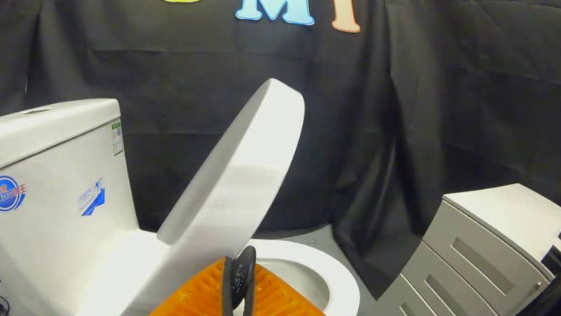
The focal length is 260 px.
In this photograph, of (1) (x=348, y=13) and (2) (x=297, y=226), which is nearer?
(1) (x=348, y=13)

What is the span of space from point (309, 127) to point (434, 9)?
0.936m

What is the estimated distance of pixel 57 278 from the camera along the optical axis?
203 mm

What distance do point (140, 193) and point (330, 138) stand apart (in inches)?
34.37

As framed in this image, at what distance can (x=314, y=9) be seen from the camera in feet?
3.060

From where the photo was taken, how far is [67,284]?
0.221 m

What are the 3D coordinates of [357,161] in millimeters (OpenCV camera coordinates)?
(380, 23, 1226)

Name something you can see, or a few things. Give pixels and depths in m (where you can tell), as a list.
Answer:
- grey cabinet [479, 254]
- tank [46, 191]: 0.204 m
- lid [238, 165]
- bowl [311, 278]: 0.442 m

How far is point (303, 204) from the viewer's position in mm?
1226

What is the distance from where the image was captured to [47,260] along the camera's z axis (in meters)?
0.192

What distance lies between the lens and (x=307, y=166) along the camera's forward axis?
1156 millimetres

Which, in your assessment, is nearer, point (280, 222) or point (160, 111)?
point (160, 111)

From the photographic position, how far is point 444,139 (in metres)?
0.956

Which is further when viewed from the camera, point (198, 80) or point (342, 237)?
point (342, 237)

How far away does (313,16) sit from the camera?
37.12 inches

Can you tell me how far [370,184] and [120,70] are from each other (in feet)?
4.068

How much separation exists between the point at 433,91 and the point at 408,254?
0.837 metres

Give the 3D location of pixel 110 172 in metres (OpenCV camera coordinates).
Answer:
(-0.286, 0.029, 0.369)
